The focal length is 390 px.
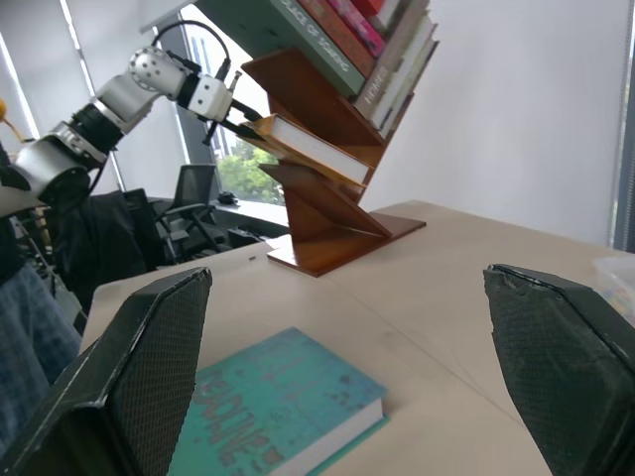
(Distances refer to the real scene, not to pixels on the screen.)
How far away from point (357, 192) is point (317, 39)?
0.796 ft

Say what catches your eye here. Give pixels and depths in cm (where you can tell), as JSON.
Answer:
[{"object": "bookshelf", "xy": [331, 233]}, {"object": "book", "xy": [313, 148], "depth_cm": 51.1}]

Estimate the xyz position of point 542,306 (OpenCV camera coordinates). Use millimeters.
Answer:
(45, 14, 75)

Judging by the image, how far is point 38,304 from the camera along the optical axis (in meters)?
0.954

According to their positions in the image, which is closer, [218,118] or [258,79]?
[218,118]

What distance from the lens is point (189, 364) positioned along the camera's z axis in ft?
0.274

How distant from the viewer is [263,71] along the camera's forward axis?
0.627 meters

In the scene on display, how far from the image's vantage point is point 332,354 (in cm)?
38.5

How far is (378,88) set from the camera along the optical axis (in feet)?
2.028

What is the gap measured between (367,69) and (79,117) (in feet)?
1.308

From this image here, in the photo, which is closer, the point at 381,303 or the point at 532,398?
the point at 532,398

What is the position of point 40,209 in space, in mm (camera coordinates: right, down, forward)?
(-357, -35, 512)

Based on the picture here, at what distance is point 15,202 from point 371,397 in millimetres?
457

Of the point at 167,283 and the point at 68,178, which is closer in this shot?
the point at 167,283

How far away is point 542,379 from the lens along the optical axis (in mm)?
75

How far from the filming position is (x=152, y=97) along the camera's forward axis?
20.32 inches

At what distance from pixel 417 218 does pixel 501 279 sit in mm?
719

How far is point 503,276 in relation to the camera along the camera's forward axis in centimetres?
9.2
